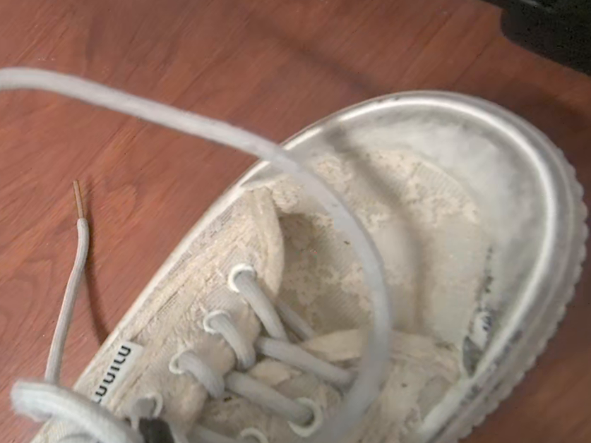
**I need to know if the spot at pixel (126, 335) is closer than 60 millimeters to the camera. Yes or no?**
no

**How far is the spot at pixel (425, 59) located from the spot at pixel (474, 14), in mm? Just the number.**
24

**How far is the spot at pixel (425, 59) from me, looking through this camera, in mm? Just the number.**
208

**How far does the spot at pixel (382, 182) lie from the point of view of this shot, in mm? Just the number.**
154

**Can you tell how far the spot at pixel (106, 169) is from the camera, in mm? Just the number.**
220

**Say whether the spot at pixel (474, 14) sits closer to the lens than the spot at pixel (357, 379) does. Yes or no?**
no

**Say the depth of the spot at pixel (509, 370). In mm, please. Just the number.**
145

